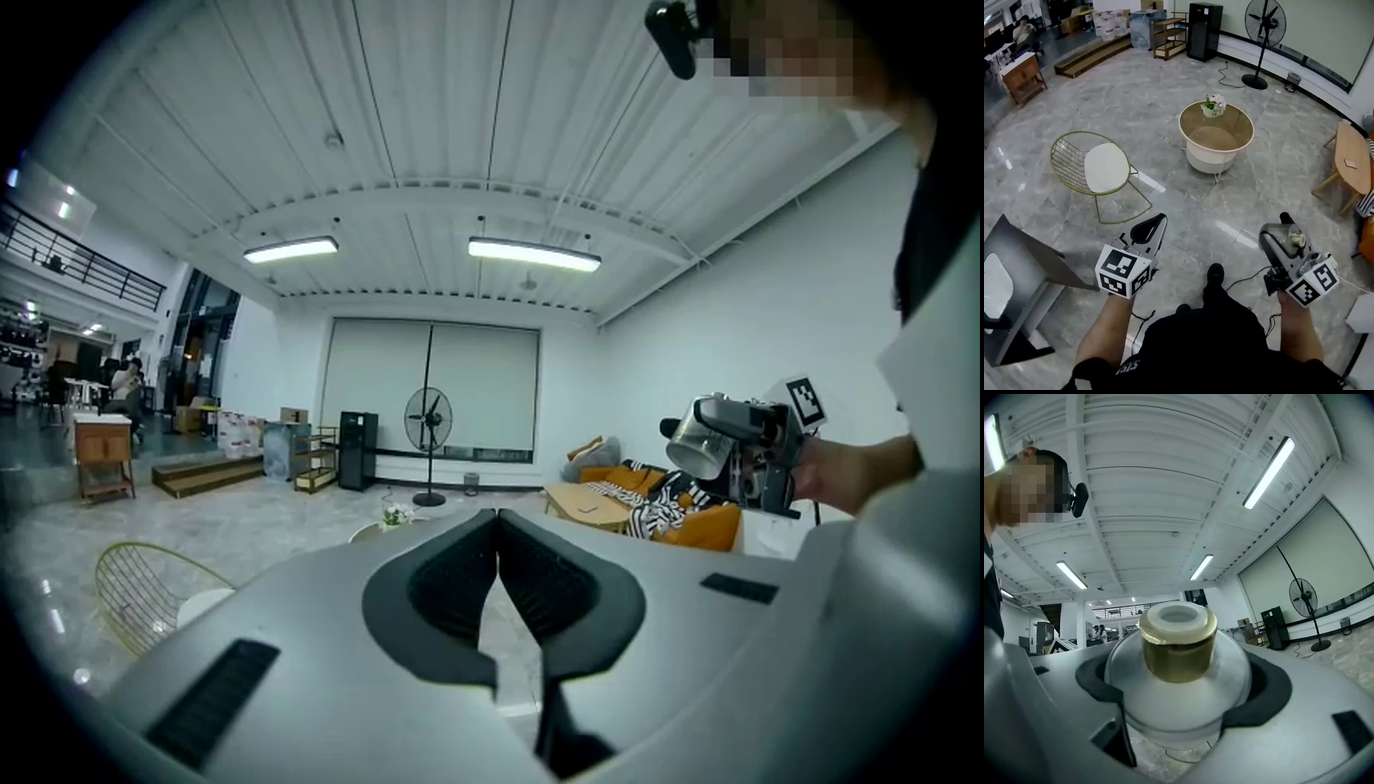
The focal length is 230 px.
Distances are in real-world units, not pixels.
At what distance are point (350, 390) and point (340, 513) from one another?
207.5cm

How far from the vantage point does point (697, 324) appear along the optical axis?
6.371 ft

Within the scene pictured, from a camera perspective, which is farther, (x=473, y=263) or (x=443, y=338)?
(x=443, y=338)

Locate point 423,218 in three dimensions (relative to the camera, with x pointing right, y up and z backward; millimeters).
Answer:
(-688, 1695, -1832)

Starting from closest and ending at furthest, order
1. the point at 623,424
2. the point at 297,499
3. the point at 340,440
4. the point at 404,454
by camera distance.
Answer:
the point at 297,499
the point at 340,440
the point at 623,424
the point at 404,454

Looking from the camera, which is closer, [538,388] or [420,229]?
[420,229]

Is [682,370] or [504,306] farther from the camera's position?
[504,306]

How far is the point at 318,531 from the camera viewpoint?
1.61m

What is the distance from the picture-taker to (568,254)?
177.7 centimetres

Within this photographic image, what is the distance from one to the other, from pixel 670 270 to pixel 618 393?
1852mm

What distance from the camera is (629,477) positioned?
245.6 cm

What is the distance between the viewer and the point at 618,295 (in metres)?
3.00

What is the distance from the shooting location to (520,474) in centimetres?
344.0

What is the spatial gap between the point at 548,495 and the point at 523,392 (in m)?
1.96

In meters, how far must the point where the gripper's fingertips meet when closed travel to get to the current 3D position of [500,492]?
3.52

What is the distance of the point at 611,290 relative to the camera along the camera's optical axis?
9.395 ft

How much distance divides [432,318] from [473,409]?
160.4 centimetres

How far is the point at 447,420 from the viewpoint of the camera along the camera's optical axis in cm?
266.6

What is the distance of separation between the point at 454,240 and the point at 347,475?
126.13 inches

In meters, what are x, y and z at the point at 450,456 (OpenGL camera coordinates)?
(-0.710, -0.943, -3.571)

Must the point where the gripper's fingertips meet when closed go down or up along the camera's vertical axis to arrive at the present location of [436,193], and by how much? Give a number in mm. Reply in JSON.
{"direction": "up", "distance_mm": 1676}

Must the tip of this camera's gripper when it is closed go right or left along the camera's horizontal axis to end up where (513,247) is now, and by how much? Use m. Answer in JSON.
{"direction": "right", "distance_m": 0.141}

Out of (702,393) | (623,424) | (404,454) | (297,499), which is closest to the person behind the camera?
(702,393)

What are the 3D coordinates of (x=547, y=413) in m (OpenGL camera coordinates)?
(0.810, -0.284, -3.577)

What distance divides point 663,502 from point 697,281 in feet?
7.61

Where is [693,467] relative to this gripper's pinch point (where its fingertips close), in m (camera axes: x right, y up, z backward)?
(0.221, -0.030, -0.106)

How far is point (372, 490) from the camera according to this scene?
2.87 meters
